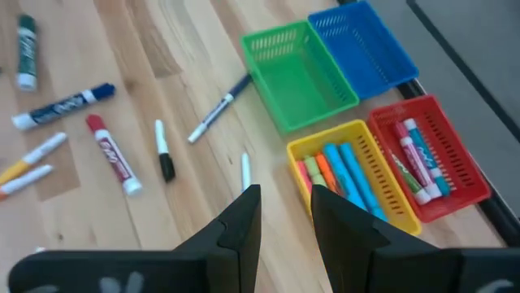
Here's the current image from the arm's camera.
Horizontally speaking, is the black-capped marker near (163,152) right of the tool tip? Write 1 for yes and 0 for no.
0
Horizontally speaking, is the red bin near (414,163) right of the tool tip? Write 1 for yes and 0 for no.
1
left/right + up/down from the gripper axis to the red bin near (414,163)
212 millimeters to the right, 99 millimeters down
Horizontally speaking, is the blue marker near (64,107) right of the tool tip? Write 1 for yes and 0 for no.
0
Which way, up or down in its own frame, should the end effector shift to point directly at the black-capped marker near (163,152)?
down
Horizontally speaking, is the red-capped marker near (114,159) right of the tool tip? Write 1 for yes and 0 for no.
0
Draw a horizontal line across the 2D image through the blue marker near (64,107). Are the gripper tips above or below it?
below
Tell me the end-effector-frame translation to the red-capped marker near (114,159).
189 millimeters to the left, 71 millimeters down, 199 millimeters forward
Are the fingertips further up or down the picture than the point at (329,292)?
up
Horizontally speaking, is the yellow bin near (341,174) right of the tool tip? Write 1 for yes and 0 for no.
1
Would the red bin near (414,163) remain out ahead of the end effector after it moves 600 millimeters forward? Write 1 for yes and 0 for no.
0
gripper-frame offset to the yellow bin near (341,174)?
93 millimeters to the right, 95 millimeters down, 209 millimeters forward
